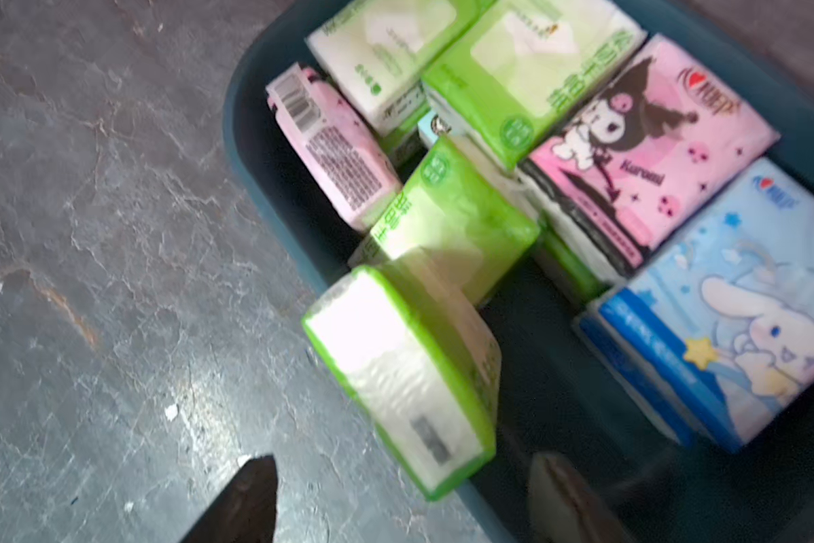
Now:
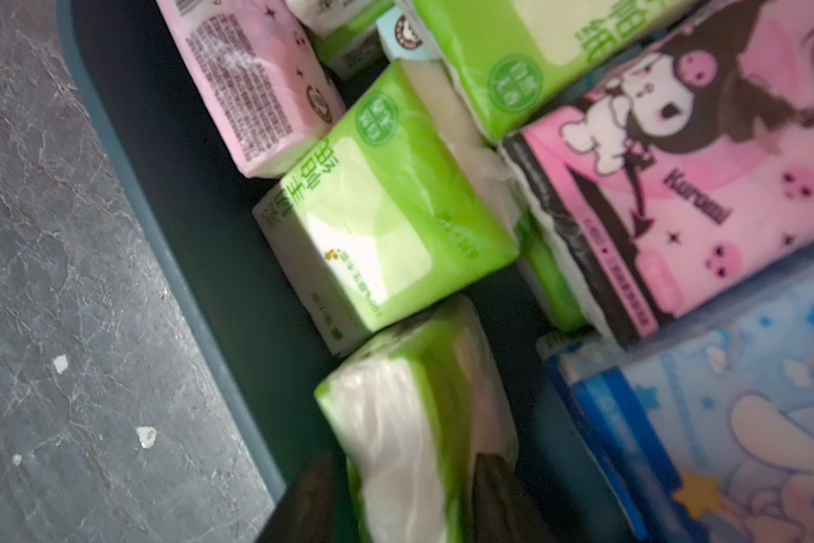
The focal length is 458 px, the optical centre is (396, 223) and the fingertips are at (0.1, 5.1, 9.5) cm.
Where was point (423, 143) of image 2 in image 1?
[468, 176]
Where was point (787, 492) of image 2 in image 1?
[752, 331]
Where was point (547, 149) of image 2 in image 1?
[546, 162]
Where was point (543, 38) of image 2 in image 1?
[528, 104]
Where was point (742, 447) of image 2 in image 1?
[715, 310]
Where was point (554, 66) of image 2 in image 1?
[538, 118]
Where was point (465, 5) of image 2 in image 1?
[478, 94]
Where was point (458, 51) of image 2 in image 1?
[478, 120]
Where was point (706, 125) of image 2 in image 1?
[636, 131]
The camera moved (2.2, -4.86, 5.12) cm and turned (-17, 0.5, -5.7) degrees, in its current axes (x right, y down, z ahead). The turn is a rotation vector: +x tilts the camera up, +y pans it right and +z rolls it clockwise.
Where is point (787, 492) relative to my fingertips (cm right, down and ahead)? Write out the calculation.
In image 1: (752, 331)
Lens distortion: small
Without the rotation = (752, 331) rotated by (17, -0.5, 5.7) degrees = (728, 226)
Disparity in y = 226 - 492 = -266 px
Pixels from centre = 226 - 223 = 3 px
Depth = (focal length × move down - pixels from centre × move ahead) / disparity = (458 × (-4.86) - 3 × 5.12) / (-266) = (-2225.88 - 15.36) / (-266) = -2241.24 / (-266) = 8.4 cm
Right of the camera ≈ 7.1 cm
Down from the camera ≈ 4.6 cm
Offset = (right, down, depth) - fingertips = (7.1, 4.6, 8.4) - (0.1, 5.1, 9.5) = (7.0, -0.5, -1.1) cm
Is that point where the fingertips would close? no
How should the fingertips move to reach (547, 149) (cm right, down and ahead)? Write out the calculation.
In image 1: (546, 162)
Lens distortion: small
Without the rotation = (546, 162) rotated by (17, -0.5, 5.7) degrees = (567, 31)
Disparity in y = 31 - 149 = -118 px
Pixels from centre = 31 - 223 = -192 px
Depth = (focal length × move down - pixels from centre × move ahead) / disparity = (458 × (-4.86) - (-192) × 5.12) / (-118) = (-2225.88 - (-983.04)) / (-118) = -1242.84 / (-118) = 10.5 cm
Right of the camera = (x - centre x) × depth / focal length = (547 - 396) × 10.5 / 458 = 3.5 cm
Down from the camera = (y - centre y) × depth / focal length = (149 - 223) × 10.5 / 458 = -1.7 cm
Offset = (right, down, depth) - fingertips = (3.5, -1.7, 10.5) - (0.1, 5.1, 9.5) = (3.4, -6.8, 1.0) cm
Is that point where the fingertips would close? no
